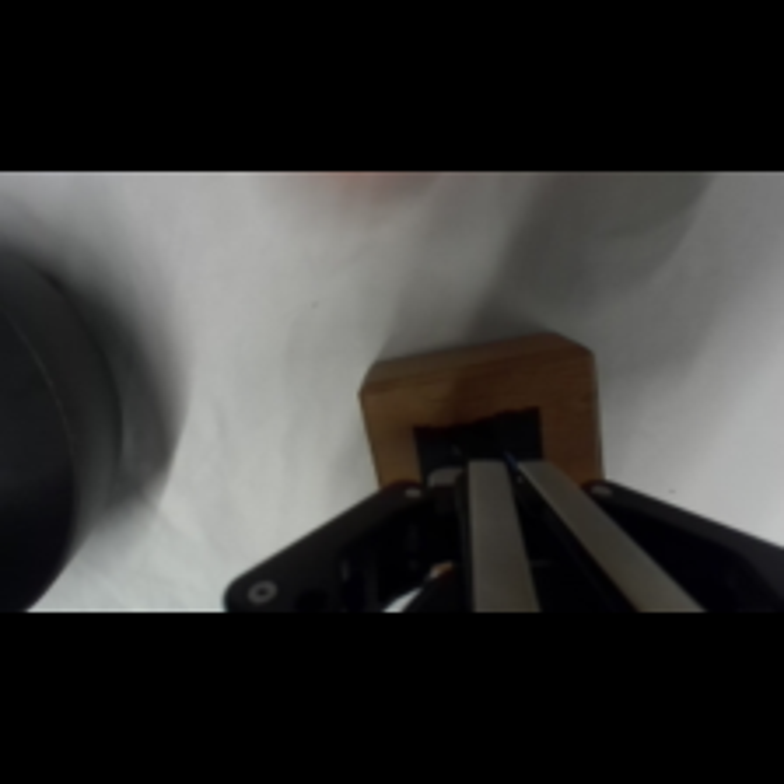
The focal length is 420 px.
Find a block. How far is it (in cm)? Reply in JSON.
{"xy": [481, 393], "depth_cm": 14.4}
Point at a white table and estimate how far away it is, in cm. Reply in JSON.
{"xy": [316, 281], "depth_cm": 17.7}
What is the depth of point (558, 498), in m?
0.10
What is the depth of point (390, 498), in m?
0.11
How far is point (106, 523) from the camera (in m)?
0.21
